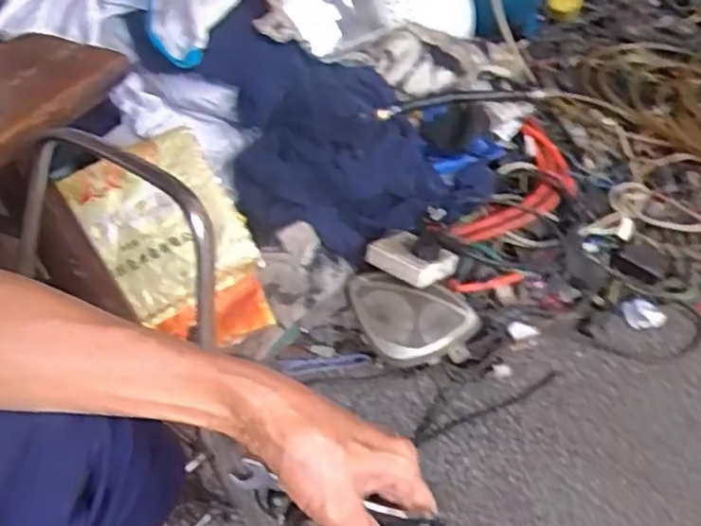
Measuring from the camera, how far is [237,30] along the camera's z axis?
3.387 feet

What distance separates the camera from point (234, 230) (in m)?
0.938

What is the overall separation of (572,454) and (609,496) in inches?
2.43

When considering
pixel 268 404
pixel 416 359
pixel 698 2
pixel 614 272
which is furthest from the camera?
pixel 698 2

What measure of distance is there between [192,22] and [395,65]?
0.333 metres

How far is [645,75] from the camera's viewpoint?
4.416ft

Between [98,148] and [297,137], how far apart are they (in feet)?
1.435

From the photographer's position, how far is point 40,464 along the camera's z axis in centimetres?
39.2

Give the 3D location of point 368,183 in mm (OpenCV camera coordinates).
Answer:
(25, -110, 1016)

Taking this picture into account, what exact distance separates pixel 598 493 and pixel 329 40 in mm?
707

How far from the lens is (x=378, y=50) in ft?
3.802

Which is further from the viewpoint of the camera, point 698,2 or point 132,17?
point 698,2

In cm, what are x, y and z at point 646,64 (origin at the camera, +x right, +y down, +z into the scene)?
(55.2, -37.0, 137.7)

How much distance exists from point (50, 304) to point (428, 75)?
2.951ft

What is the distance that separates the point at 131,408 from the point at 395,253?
58.3cm

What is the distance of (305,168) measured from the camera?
100.8 cm

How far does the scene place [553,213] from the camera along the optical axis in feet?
3.411

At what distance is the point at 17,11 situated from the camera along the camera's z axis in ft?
3.475

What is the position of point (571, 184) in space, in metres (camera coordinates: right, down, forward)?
(0.330, -0.118, 1.100)

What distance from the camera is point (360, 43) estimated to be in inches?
44.01

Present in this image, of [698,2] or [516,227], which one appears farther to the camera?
[698,2]

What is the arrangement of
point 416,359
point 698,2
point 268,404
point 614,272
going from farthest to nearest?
1. point 698,2
2. point 614,272
3. point 416,359
4. point 268,404
